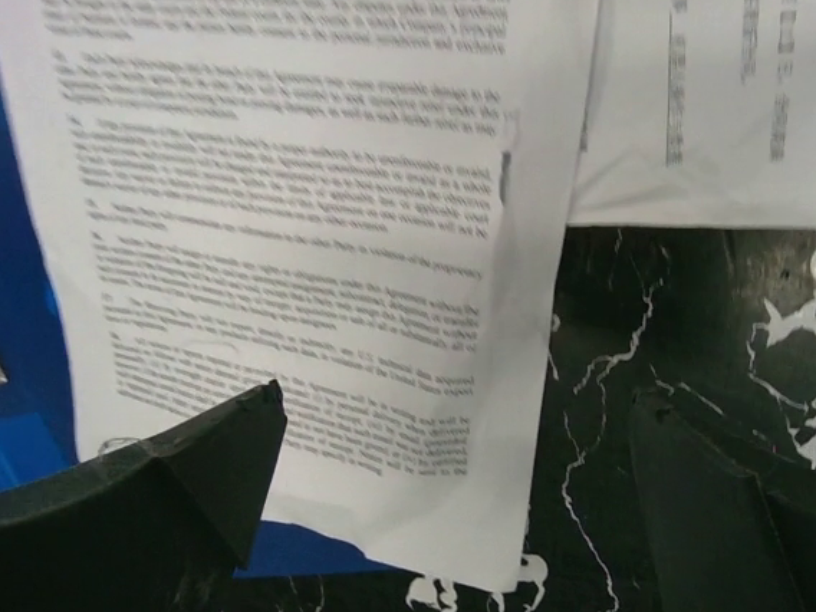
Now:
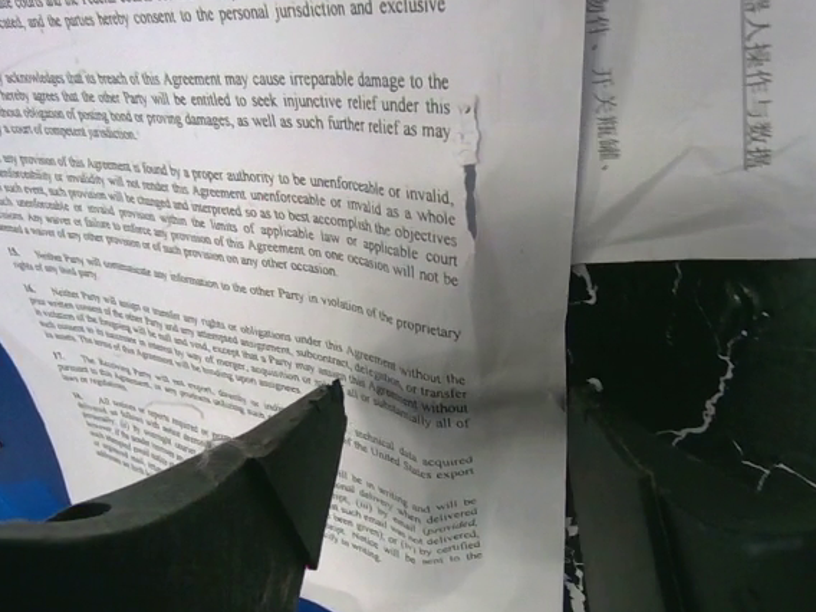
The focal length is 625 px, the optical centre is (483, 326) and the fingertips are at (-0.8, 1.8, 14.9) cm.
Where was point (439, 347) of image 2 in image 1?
[464, 285]
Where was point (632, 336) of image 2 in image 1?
[591, 282]
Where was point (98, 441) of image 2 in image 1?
[122, 381]
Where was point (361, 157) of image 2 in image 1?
[425, 143]
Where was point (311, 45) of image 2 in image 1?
[399, 63]
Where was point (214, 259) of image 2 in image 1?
[283, 215]
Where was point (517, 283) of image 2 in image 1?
[527, 239]
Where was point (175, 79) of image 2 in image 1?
[284, 76]
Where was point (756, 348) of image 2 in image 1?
[668, 293]
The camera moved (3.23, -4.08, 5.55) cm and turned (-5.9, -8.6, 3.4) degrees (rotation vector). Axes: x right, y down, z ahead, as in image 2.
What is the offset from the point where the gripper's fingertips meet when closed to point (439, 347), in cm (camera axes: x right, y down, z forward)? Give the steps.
In image 1: (464, 285)
Lens distortion: small
Without the rotation = (464, 285) rotated by (5.9, 8.6, -3.4) degrees = (554, 218)
Parallax in y = 218 − 347 = -129 px
Pixels from centre = 218 − 326 = -108 px
Depth = (focal length × move down − pixels from centre × move ahead) ÷ parallax = (625 × (-4.08) − (-108) × 5.55) ÷ (-129) = (-2550 − (-599.4)) ÷ (-129) = -1950.6 ÷ (-129) = 15.1 cm
Right of the camera = (x − centre x) × depth ÷ focal length = (439 − 483) × 15.1 ÷ 625 = -1.1 cm
Down from the camera = (y − centre y) × depth ÷ focal length = (347 − 326) × 15.1 ÷ 625 = 0.5 cm
Offset = (right, down, depth) − fingertips = (-1.1, 0.5, 15.1) − (-0.8, 1.8, 14.9) = (-0.3, -1.3, 0.2) cm
Between the fingers? maybe
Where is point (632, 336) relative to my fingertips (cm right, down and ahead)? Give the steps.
In image 1: (591, 282)
Lens distortion: small
Without the rotation = (591, 282) rotated by (5.9, 8.6, -3.4) degrees = (688, 204)
Parallax in y = 204 − 336 = -132 px
Pixels from centre = 204 − 326 = -122 px
Depth = (focal length × move down − pixels from centre × move ahead) ÷ parallax = (625 × (-4.08) − (-122) × 5.55) ÷ (-132) = (-2550 − (-677.1)) ÷ (-132) = -1872.9 ÷ (-132) = 14.2 cm
Right of the camera = (x − centre x) × depth ÷ focal length = (632 − 483) × 14.2 ÷ 625 = 3.4 cm
Down from the camera = (y − centre y) × depth ÷ focal length = (336 − 326) × 14.2 ÷ 625 = 0.2 cm
Offset = (right, down, depth) − fingertips = (3.4, 0.2, 14.2) − (-0.8, 1.8, 14.9) = (4.2, -1.6, -0.7) cm
Between the fingers? maybe
